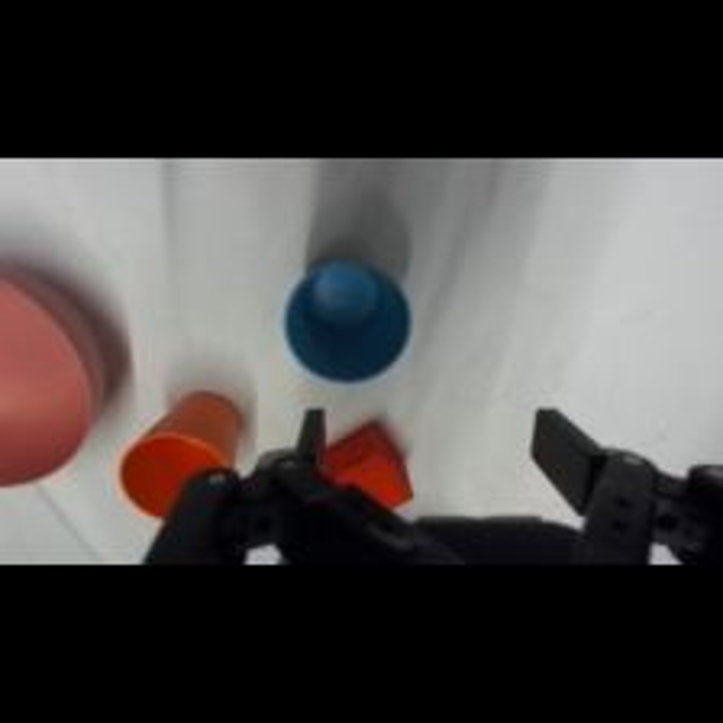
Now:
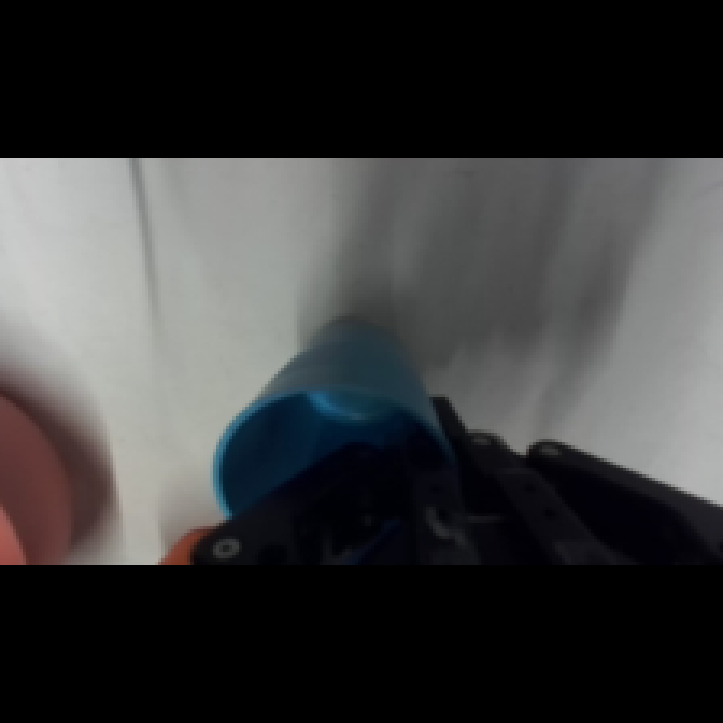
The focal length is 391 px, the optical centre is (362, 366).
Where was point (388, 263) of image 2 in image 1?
[336, 212]
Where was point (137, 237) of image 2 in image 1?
[162, 177]
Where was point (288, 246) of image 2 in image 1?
[271, 195]
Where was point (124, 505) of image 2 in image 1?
[138, 374]
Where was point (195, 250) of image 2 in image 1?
[205, 190]
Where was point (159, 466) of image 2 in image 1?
[168, 345]
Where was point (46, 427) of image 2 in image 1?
[80, 313]
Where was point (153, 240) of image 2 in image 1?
[174, 180]
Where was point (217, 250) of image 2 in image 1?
[221, 192]
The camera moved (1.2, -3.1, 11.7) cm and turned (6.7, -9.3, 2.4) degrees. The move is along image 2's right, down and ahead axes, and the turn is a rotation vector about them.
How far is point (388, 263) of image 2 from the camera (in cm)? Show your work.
Match in image 1: (336, 212)
Lens distortion: small
Without the rotation = (336, 212) rotated by (-6.7, 9.3, -2.4) degrees = (394, 262)
Parallax in x = 394 - 388 = 6 px, too small to triangulate
Depth ≈ 18.6 cm
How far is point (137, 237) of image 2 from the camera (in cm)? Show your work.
Match in image 1: (162, 177)
Lens distortion: small
Without the rotation = (162, 177) rotated by (-6.7, 9.3, -2.4) degrees = (238, 247)
Parallax in x = 238 - 137 = 101 px
Pixels from centre = 238 - 362 = -124 px
Depth = (focal length · move right - pixels from centre · move ahead) / parallax = (391 · 1.2 - (-124) · 11.7) / 101 = (469.2 - (-1450.8)) / 101 = 1920 / 101 = 19.0 cm
